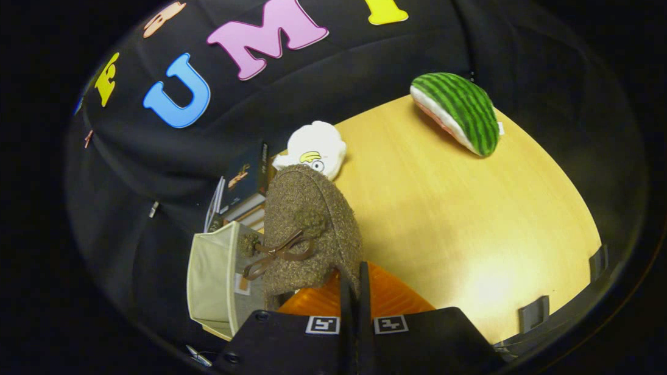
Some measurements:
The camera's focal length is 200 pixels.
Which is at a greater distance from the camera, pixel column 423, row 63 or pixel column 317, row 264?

pixel column 423, row 63

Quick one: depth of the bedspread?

not in the image

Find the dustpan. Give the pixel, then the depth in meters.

dustpan not visible

